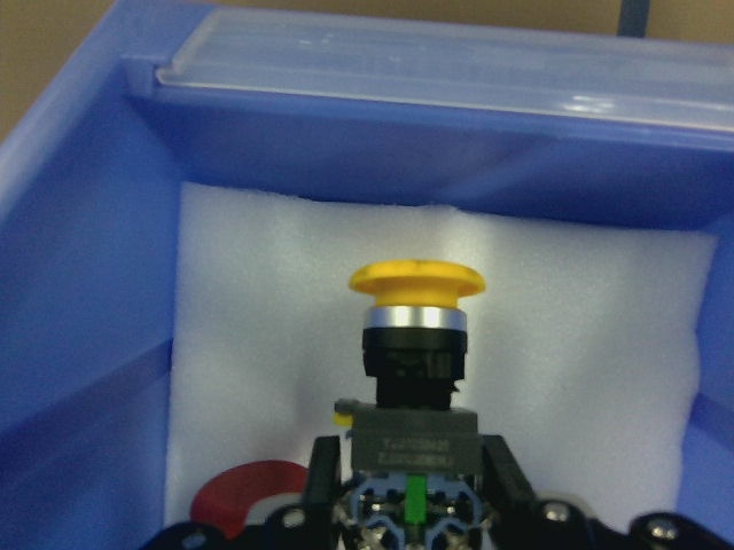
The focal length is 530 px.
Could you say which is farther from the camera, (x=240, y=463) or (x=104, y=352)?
(x=240, y=463)

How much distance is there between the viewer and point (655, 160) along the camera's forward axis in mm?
142

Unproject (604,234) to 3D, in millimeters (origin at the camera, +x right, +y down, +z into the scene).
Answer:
(76, -13, 172)

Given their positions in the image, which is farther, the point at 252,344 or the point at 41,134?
the point at 252,344

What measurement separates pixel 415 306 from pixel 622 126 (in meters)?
0.069

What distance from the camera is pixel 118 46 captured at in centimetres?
13.5

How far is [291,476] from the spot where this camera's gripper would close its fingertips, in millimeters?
41

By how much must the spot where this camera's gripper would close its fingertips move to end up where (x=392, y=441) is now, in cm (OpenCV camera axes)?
(-0.6, -1.6, -2.8)

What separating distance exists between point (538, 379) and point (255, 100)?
12.4 centimetres

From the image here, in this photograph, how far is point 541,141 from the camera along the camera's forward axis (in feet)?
0.454

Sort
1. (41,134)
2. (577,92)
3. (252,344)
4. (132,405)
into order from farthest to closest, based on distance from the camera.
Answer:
(252,344) > (132,405) > (577,92) > (41,134)

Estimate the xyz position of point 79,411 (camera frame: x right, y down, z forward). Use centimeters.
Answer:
(-7.3, 3.5, 13.5)

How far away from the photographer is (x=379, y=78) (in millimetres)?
137

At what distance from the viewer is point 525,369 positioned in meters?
0.178

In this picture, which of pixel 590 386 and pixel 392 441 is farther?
pixel 590 386

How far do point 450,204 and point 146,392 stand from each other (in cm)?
11.4

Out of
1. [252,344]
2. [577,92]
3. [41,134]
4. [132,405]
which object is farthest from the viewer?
[252,344]

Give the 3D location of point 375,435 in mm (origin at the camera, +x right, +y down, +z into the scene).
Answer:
(2, 40, 133)

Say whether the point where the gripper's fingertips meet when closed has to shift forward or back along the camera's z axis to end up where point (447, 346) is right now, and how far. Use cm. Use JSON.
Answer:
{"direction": "back", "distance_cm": 2.0}

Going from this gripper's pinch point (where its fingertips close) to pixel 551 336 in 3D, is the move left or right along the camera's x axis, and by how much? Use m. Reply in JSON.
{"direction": "right", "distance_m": 0.048}

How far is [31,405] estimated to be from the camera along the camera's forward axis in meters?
0.117

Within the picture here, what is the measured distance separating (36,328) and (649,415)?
0.590ft

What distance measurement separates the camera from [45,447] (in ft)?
0.404

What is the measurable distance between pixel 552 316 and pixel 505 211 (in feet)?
0.125

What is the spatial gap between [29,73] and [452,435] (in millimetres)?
200

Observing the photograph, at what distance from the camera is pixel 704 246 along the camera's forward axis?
17.0cm

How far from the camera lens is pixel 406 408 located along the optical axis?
137 mm
